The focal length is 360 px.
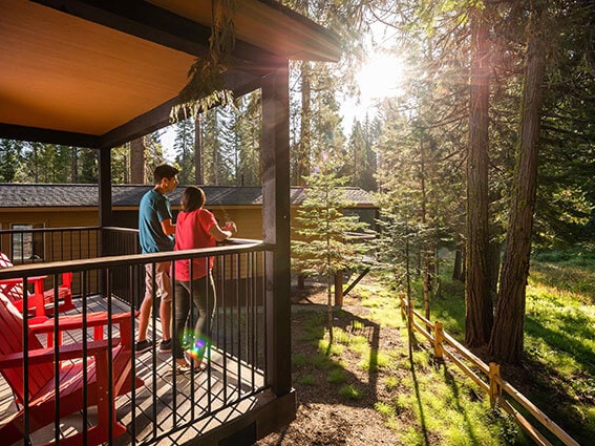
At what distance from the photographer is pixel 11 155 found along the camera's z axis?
31.4 m

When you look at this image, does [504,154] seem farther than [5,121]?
Yes

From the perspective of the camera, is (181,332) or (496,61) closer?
(181,332)

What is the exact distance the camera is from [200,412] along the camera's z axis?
2816mm

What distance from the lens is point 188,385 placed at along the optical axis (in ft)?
10.5

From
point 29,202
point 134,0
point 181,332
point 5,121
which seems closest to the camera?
point 134,0

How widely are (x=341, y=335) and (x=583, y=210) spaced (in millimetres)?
7585

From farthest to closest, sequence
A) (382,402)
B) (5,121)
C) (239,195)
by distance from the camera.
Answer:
(239,195)
(382,402)
(5,121)

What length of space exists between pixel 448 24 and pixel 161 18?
5.72 metres

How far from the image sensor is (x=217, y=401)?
2.99m

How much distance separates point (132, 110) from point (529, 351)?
10349mm

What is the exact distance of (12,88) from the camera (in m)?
3.73

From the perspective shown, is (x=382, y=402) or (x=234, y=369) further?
(x=382, y=402)

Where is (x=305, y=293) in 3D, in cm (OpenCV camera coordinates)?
(30, 263, 1335)

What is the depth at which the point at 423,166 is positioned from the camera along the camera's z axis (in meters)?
12.0

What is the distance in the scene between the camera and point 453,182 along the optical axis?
11949 millimetres

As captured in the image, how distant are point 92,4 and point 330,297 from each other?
28.6 ft

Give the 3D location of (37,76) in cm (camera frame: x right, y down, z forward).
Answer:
(-250, -141, 339)

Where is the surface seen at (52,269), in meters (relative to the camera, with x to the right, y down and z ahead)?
(-1.28, 0.24, 1.84)

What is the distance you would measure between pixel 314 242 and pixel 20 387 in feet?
27.0

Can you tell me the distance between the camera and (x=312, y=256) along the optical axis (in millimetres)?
13442

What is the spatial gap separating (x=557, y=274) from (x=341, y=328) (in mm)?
17330

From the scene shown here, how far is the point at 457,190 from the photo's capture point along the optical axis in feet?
38.0
